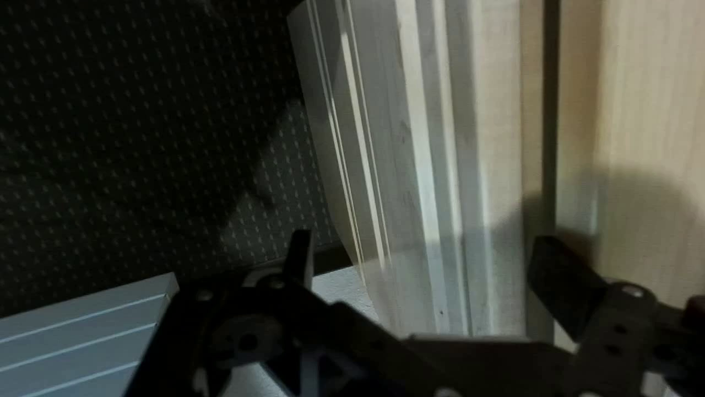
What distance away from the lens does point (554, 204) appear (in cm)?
15.9

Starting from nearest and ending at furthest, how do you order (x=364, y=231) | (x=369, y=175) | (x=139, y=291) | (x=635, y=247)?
(x=635, y=247) < (x=369, y=175) < (x=364, y=231) < (x=139, y=291)

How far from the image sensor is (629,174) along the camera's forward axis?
0.130m

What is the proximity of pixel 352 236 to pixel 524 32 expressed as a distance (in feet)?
1.475

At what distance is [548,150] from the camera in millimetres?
159

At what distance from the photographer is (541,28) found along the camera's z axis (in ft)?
0.470

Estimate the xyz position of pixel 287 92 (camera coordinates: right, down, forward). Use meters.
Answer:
(-0.129, -0.214, 0.807)

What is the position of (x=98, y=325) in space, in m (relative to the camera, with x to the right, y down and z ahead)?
(-0.375, 0.185, 0.599)

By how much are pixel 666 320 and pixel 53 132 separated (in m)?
0.909

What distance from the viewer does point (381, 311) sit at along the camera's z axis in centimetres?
48.8

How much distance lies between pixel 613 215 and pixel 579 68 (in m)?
0.050

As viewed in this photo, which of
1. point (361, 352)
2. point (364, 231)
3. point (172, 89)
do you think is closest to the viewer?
point (361, 352)

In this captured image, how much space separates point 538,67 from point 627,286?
3.17 inches

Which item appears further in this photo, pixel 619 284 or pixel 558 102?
pixel 558 102

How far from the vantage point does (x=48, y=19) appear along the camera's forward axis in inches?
26.91

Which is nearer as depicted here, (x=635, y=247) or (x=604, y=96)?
(x=604, y=96)

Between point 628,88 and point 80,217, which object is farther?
point 80,217

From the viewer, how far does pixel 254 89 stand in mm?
791

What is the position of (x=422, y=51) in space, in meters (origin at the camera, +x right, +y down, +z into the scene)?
(0.032, -0.067, 0.183)

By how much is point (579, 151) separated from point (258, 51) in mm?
734

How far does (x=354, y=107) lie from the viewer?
353mm

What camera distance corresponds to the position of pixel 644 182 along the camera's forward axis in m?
0.133

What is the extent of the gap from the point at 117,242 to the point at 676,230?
91.9cm
